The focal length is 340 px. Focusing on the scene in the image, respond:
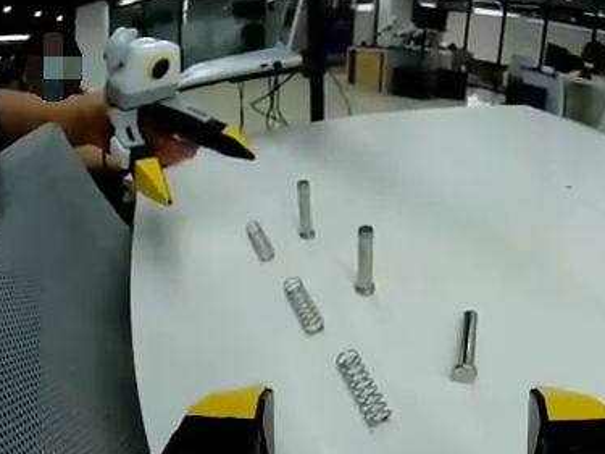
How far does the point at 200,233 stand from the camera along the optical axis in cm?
38.6

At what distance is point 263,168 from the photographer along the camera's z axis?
0.541m

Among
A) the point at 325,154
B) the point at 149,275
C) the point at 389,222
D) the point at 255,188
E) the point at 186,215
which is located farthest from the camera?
the point at 325,154

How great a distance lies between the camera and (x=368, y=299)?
10.47 inches

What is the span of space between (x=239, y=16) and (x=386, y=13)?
250.2 cm

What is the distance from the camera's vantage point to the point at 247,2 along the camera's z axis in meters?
4.580

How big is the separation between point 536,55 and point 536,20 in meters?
0.613

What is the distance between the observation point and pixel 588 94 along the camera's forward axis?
52.75 inches

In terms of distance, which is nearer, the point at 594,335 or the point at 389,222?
the point at 594,335

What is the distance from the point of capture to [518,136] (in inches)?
25.91

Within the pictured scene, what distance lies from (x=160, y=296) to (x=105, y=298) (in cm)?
7.2

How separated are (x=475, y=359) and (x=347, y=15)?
6.239 metres

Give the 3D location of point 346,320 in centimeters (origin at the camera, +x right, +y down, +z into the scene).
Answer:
(3.1, 7.0, 25.0)

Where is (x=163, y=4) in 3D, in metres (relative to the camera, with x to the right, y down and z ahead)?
(-2.554, -3.602, 4.474)

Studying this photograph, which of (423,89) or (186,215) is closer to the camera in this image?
(186,215)

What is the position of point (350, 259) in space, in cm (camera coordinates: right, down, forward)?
(4.5, 3.0, 31.5)

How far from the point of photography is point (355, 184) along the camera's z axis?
1.495 feet

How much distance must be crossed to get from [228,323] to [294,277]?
0.074m

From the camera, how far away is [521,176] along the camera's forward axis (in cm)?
46.1

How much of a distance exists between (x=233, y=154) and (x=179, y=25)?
18.834 feet

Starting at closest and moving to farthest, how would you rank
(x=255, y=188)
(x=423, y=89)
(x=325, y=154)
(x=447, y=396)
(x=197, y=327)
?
(x=447, y=396)
(x=197, y=327)
(x=255, y=188)
(x=325, y=154)
(x=423, y=89)

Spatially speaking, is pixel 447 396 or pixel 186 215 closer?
pixel 447 396

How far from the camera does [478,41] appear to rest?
4.485m
